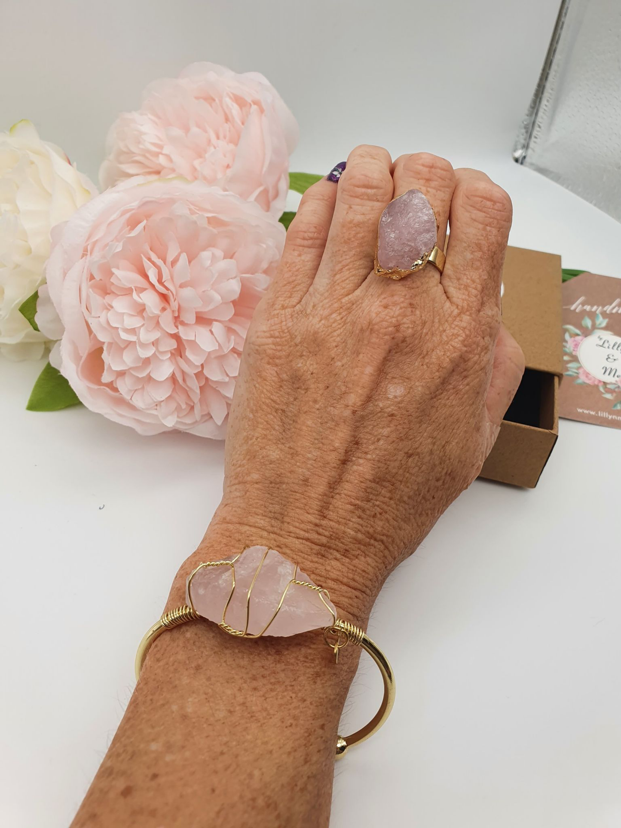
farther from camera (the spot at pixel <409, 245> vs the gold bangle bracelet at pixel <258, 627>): The spot at pixel <409, 245>.
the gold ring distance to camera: 10.8 inches.
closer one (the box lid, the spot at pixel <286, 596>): The spot at pixel <286, 596>.
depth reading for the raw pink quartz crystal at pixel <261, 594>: 9.4 inches.
